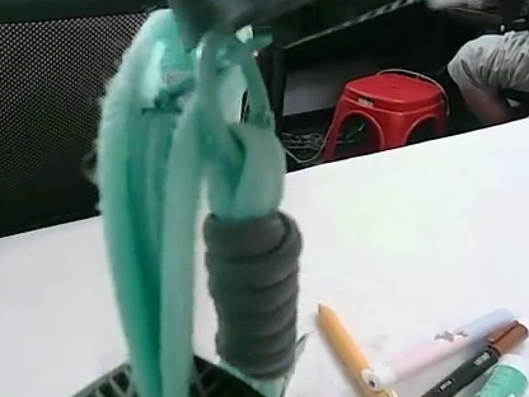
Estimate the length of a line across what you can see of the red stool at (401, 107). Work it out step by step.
Real size ≈ 36.4 cm
Endpoints: (332, 121), (445, 99)
Size in the image = √((445 − 332)² + (121 − 99)²) = 115 px
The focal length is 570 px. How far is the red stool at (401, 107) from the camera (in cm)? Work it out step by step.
Distance from the camera = focal length × real size ÷ size in the image = 570 × 36.4 ÷ 115 = 180.4 cm
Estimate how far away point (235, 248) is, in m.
0.110
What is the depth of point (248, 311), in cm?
11.7
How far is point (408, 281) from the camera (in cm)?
41.8
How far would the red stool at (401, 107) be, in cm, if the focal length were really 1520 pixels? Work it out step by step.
Distance from the camera = focal length × real size ÷ size in the image = 1520 × 36.4 ÷ 115 = 481.1 cm
